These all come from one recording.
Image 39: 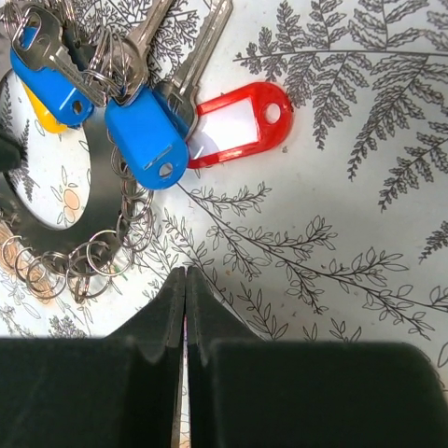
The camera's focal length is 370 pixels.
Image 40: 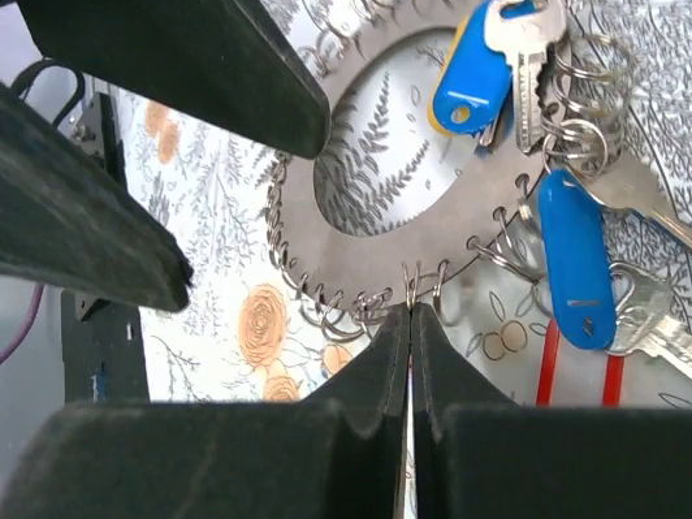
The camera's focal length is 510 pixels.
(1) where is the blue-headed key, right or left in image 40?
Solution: right
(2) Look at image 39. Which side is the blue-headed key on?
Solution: left
